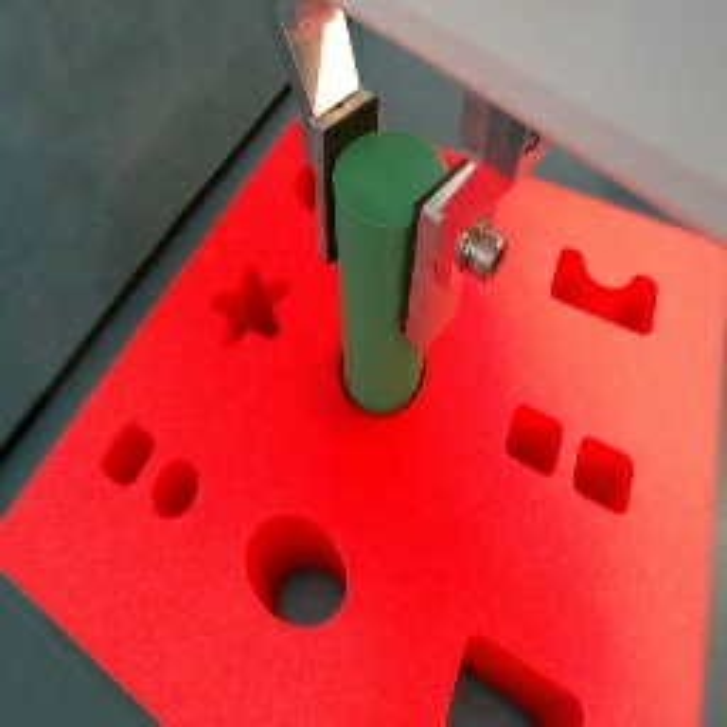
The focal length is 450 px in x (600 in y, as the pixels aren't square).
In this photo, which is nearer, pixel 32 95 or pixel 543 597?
pixel 543 597

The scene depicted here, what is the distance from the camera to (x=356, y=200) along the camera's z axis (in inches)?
4.73

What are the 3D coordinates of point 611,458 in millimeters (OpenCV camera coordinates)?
(95, 26, 164)

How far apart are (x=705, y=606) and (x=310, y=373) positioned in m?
0.14

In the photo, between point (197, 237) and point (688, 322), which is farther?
point (197, 237)

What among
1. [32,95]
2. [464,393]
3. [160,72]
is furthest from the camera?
[160,72]

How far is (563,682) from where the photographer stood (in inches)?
5.12

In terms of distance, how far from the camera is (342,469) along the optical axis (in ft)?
0.54

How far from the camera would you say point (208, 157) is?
1.039ft

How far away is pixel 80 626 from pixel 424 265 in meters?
0.14

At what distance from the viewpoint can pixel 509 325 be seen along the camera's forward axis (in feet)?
0.61

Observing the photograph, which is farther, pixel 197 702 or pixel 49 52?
pixel 49 52

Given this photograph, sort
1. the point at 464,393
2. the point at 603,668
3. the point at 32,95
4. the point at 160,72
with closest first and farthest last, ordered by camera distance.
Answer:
the point at 603,668 → the point at 464,393 → the point at 32,95 → the point at 160,72

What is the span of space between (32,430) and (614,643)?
27.8 cm

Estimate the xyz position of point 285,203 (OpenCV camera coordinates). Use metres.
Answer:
(-0.036, -0.064, 0.231)

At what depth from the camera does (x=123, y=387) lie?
0.615ft

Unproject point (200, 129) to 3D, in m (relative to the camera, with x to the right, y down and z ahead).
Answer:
(-0.110, -0.127, 0.314)

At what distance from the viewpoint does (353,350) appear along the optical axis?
15.9 cm

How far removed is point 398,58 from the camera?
38.3cm

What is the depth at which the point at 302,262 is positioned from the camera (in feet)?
0.69

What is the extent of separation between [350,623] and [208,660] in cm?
4.6

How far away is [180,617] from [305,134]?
4.81 inches

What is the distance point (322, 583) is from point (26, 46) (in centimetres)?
27.3
